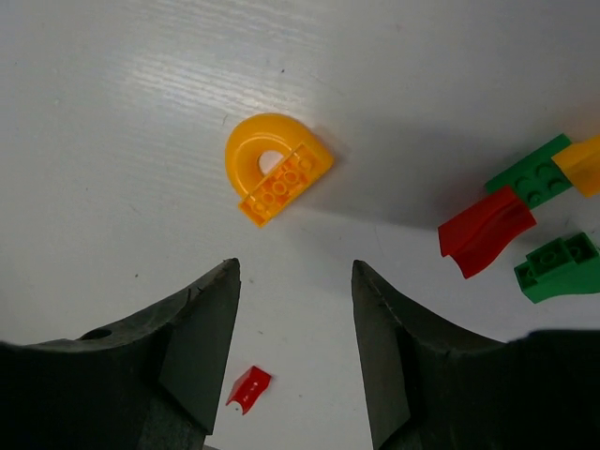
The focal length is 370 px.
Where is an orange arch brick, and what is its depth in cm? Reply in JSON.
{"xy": [281, 187], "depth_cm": 16.1}
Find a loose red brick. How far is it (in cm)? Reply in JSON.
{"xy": [483, 239], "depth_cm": 14.1}
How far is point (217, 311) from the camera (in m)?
0.114
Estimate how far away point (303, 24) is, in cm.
13.1
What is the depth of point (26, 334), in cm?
30.5
